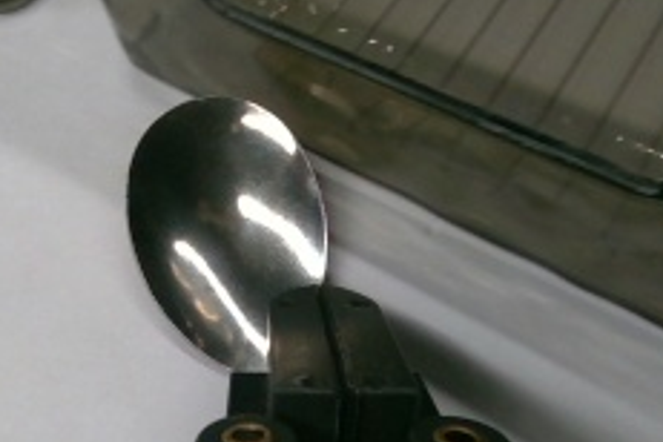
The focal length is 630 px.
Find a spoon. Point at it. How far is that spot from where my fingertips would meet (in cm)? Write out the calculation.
Where the fingertips would meet: at (304, 326), depth ≈ 11.2 cm
Spoon: at (228, 219), depth ≈ 10.2 cm
Ahead = object depth - fingertip depth = 10.2 - 11.2 = -1.0 cm
Right of the fingertips ≈ -1.3 cm
Down from the fingertips ≈ -1.8 cm
Distance = sqrt(ahead^2 + right^2 + down^2) = sqrt((-1.0)^2 + (-1.3)^2 + (-1.8)^2) = 2.4 cm
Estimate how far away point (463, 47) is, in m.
0.133
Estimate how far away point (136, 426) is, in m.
0.112
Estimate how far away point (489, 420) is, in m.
0.103
